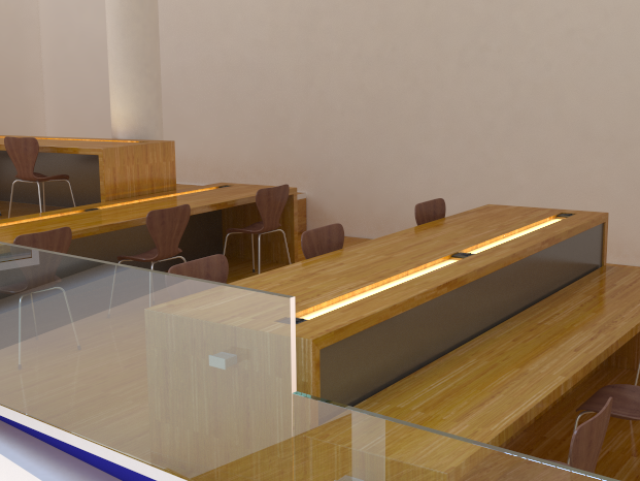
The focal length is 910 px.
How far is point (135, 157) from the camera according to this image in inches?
262

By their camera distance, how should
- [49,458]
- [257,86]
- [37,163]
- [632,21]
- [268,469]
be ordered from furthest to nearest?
[257,86] → [37,163] → [632,21] → [49,458] → [268,469]

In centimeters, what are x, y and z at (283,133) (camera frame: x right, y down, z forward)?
(-34, -100, 860)

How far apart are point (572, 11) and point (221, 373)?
4915 mm

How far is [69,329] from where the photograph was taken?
3690mm

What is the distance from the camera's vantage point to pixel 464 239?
4.81 meters

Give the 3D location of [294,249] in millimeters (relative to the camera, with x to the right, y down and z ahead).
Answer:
(-203, 68, 7134)

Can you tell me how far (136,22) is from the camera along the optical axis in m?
7.19

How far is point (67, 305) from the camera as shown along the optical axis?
12.1ft

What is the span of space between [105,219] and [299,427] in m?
3.04

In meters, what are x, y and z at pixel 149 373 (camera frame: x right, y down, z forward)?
(-0.64, 0.50, 3.41)

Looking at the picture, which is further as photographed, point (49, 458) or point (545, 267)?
point (545, 267)

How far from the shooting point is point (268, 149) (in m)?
8.73

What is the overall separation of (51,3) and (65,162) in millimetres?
3230

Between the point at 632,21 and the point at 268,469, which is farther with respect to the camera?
the point at 632,21

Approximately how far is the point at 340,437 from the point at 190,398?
68 centimetres

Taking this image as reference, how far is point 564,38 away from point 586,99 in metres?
0.49

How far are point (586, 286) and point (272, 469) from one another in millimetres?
2653

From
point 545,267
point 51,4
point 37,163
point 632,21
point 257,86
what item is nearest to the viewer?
point 545,267

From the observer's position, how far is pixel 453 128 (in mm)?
7652

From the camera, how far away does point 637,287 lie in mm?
5097

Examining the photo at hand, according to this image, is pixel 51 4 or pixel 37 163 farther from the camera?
pixel 51 4

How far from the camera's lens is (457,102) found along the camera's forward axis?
760 cm
